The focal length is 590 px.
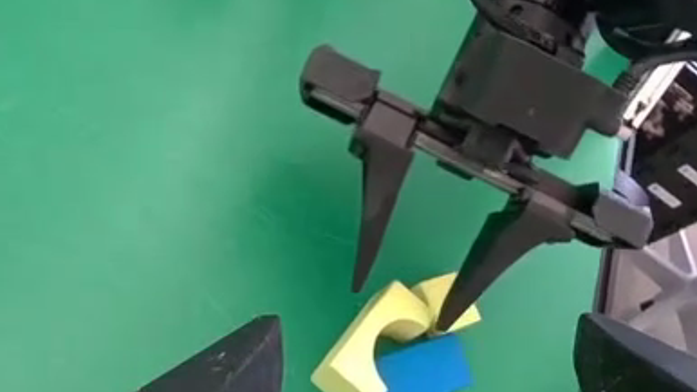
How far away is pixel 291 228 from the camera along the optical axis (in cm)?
32.2

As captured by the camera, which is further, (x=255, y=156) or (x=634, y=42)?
(x=255, y=156)

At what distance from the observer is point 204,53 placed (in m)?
0.35

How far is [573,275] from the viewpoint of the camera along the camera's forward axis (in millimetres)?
398

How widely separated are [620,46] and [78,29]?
0.28m

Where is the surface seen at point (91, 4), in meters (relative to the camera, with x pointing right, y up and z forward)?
(-0.141, 0.105, 0.337)

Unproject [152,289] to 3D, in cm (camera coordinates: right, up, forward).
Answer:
(-9.1, -4.4, 27.4)

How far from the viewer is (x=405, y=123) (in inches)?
10.45

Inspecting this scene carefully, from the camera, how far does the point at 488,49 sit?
23.4 centimetres

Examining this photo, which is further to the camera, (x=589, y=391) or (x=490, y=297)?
(x=490, y=297)

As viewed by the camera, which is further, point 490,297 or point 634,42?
point 490,297

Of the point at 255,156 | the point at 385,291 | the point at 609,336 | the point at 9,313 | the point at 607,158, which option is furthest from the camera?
the point at 607,158

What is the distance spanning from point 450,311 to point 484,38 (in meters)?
0.13

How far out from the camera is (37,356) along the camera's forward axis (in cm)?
24.1

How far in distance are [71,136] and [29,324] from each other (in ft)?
0.32

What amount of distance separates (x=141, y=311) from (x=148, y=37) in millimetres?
162

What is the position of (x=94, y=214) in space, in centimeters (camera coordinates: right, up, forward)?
(-12.0, -0.9, 28.1)

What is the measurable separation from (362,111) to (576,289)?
0.22 metres

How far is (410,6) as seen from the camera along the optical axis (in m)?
0.46

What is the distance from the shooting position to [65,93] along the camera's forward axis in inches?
12.02

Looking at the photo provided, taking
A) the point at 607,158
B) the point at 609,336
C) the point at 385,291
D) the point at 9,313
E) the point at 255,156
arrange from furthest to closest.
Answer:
1. the point at 607,158
2. the point at 255,156
3. the point at 385,291
4. the point at 9,313
5. the point at 609,336

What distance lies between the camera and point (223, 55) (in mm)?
360

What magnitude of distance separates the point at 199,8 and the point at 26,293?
7.88 inches
